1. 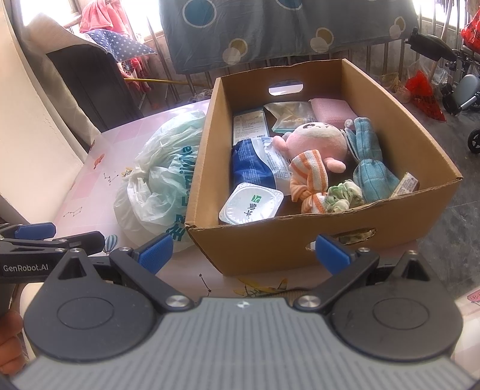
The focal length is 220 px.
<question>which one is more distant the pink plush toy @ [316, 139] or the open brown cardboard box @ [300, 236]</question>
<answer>pink plush toy</answer>
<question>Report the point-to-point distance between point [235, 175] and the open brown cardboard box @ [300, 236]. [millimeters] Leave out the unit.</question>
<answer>163</answer>
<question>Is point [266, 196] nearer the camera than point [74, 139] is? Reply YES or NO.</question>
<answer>YES.</answer>
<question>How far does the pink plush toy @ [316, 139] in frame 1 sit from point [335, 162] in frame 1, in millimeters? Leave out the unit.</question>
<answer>50</answer>
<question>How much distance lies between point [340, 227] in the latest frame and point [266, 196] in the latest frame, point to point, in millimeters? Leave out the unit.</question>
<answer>99</answer>
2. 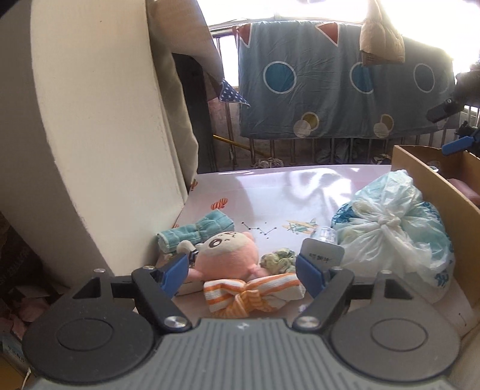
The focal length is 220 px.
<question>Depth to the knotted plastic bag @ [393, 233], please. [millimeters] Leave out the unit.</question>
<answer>249</answer>
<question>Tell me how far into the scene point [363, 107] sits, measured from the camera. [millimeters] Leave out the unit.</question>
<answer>1243</answer>
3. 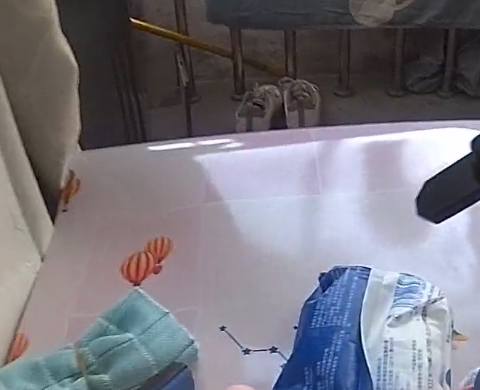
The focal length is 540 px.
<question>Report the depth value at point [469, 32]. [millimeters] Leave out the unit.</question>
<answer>1350</answer>
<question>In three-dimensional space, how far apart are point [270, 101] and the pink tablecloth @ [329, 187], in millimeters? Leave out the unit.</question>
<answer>917</answer>
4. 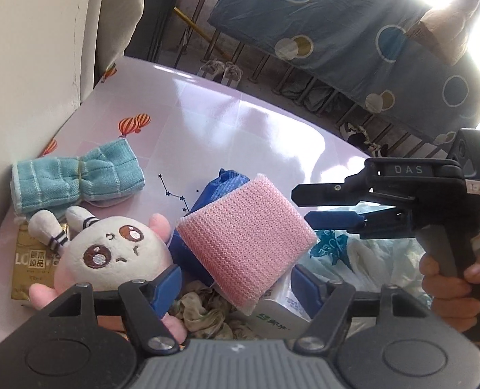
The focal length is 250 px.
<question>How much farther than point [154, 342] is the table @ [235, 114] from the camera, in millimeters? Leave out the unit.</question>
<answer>336</answer>
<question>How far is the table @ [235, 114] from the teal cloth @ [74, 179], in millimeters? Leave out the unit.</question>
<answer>264</answer>
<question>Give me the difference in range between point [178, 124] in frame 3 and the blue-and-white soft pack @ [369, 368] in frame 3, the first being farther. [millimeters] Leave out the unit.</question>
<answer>1110</answer>
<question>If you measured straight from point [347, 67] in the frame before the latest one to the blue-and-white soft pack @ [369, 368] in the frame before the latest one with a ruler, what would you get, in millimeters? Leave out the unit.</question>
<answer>1325</answer>
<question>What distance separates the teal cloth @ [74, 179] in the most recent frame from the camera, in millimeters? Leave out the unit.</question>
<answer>207</answer>
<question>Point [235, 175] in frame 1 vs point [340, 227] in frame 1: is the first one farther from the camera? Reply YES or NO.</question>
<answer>YES.</answer>
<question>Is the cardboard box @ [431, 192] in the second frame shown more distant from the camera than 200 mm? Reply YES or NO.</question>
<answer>YES.</answer>
